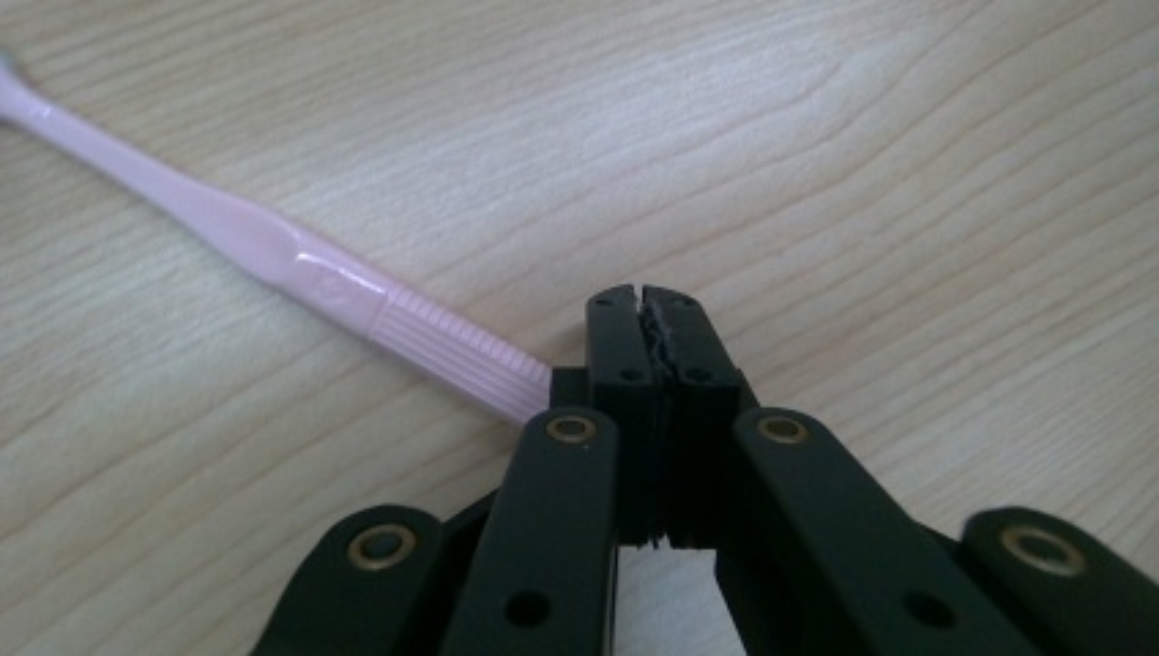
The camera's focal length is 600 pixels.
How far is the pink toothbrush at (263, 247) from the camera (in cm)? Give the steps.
True span ~ 1.1 cm
Endpoints: (249, 272), (280, 218)
Span in pixels = sqrt((280 - 249)**2 + (272 - 218)**2) = 62 px
Distance from the camera = focal length * true span / span in pixels = 600 * 1.1 / 62 = 10.6 cm
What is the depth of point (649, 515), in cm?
8.3
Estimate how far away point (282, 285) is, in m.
0.108
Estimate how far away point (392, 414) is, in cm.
11.1
